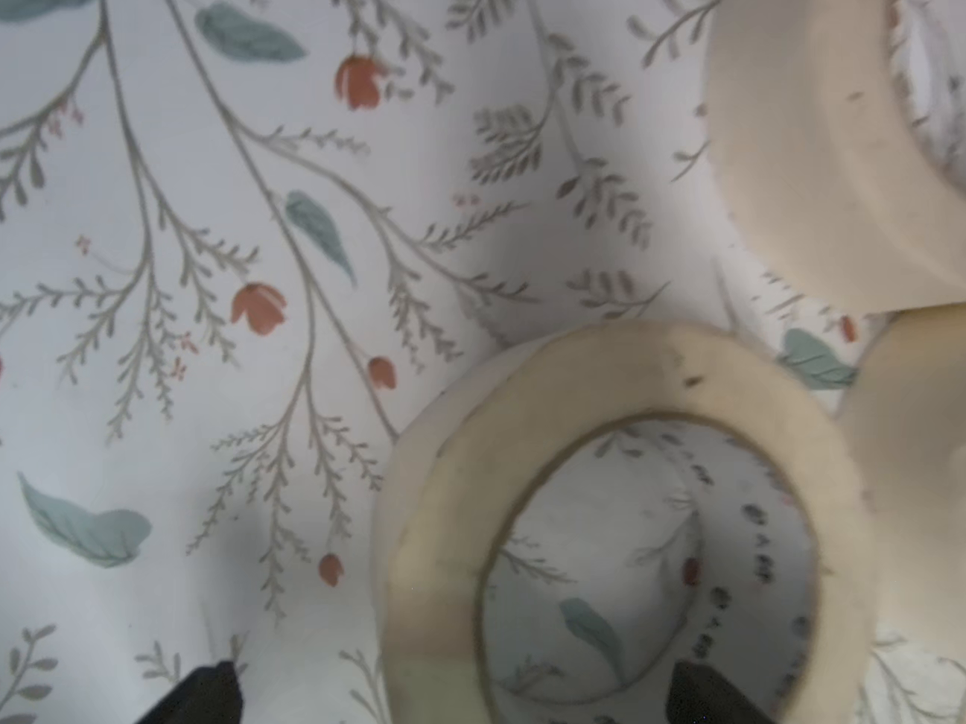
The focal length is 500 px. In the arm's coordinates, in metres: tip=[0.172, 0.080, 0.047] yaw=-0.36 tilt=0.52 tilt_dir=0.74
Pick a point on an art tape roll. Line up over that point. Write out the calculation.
Art tape roll: at (509, 421)
Where the gripper would land: (446, 689)
Offset right in the picture ≈ 0.012 m
Offset up in the picture ≈ 0.048 m
Picture right, in the arm's axes = (cos(yaw), sin(yaw)) = (cos(-0.36), sin(-0.36)) = (0.936, -0.352)
Picture up, in the arm's axes = (-sin(yaw), cos(yaw)) = (0.352, 0.936)
Move = offset right * picture right + offset up * picture up = 0.012 * (0.936, -0.352) + 0.048 * (0.352, 0.936) = (0.028, 0.041) m
Target = tip + move = (0.172, 0.080) + (0.028, 0.041) = (0.200, 0.121) m
Length of the move = sqrt(0.028^2 + 0.041^2) = 0.050 m
Already lined up (within 0.02 m)? 0.050 >= 0.02, so no
